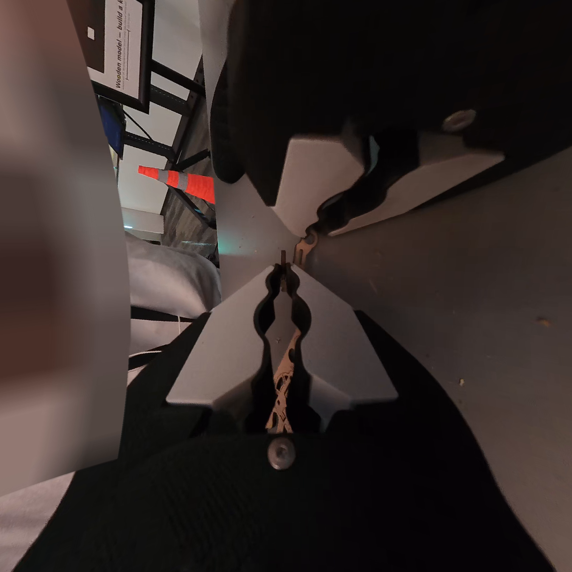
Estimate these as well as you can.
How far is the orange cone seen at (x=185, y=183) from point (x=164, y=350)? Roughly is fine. 183 centimetres
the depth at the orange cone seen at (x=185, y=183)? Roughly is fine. 163 centimetres
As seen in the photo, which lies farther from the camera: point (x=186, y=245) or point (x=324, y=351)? point (x=186, y=245)
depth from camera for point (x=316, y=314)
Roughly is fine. 9 centimetres
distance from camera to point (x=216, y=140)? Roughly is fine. 28 centimetres
